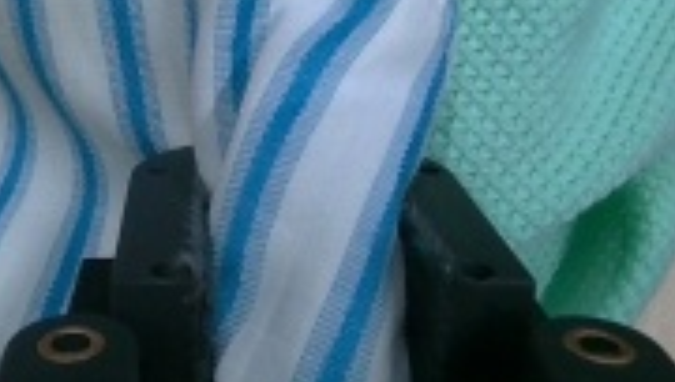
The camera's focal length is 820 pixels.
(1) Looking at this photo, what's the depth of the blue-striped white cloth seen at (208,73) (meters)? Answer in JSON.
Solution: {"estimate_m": 0.092}
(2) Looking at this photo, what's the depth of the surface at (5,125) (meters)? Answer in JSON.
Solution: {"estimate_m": 0.114}
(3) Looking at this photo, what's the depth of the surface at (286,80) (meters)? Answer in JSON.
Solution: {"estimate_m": 0.085}
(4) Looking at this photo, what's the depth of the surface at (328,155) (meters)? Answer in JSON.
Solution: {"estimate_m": 0.083}
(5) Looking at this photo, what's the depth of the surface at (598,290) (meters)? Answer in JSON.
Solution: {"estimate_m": 0.133}
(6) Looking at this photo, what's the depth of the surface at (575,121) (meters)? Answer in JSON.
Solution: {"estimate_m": 0.108}
